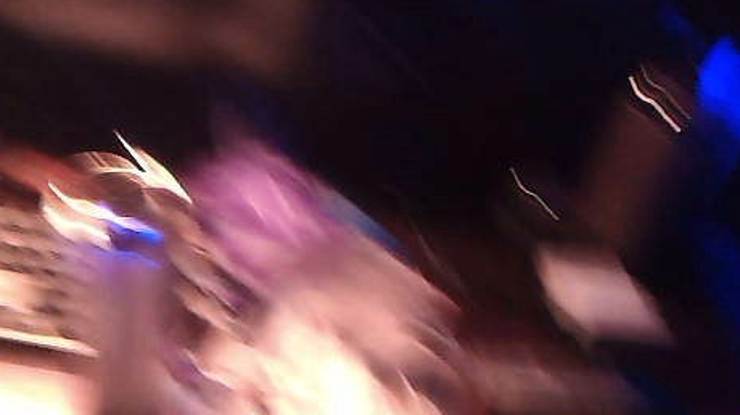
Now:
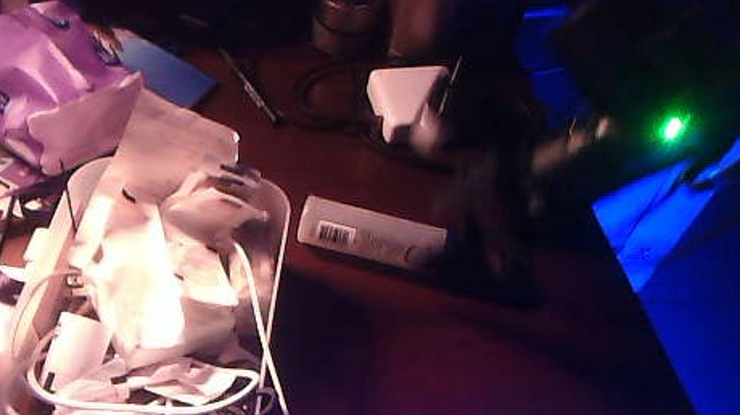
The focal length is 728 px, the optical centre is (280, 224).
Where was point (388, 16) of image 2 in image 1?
[579, 215]
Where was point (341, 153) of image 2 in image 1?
[520, 332]
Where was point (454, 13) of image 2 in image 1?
[647, 223]
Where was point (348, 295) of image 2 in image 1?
out of view
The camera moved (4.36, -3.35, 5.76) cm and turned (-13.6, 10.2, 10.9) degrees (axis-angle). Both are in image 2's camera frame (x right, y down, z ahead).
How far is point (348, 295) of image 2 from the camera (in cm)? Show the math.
Same point in image 1: out of view, so can't triangulate
Depth by eye ≈ 55.4 cm
